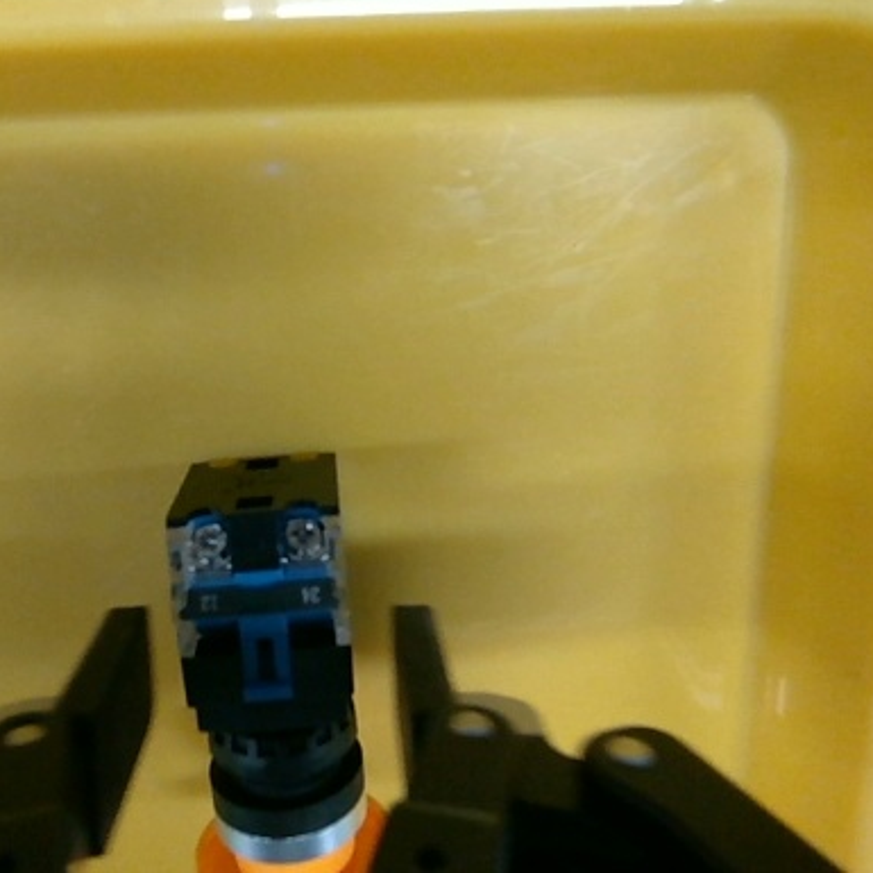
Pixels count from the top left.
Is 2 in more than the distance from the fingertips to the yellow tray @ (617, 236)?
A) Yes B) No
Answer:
B
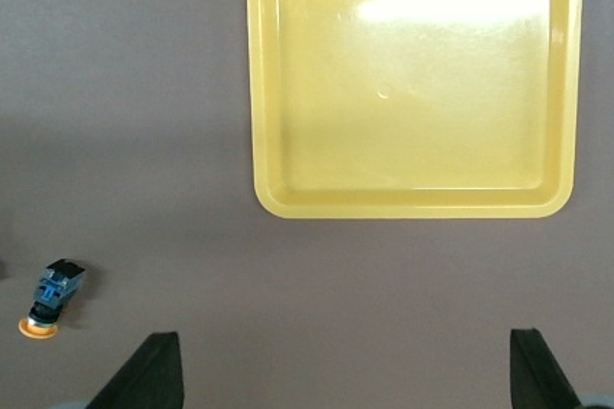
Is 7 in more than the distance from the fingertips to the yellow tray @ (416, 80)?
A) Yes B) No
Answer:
B
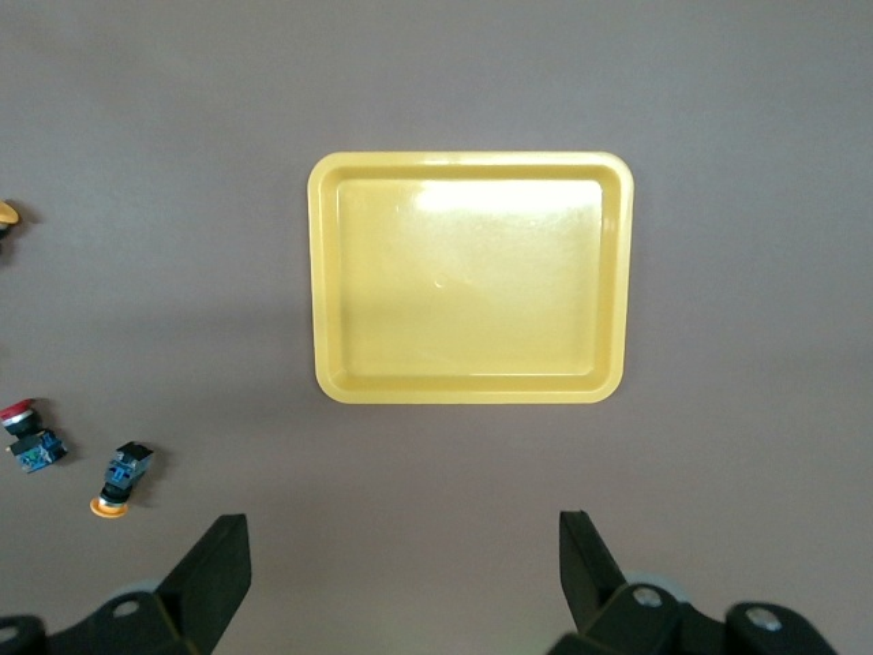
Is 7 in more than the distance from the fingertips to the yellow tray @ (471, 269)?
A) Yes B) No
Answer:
B
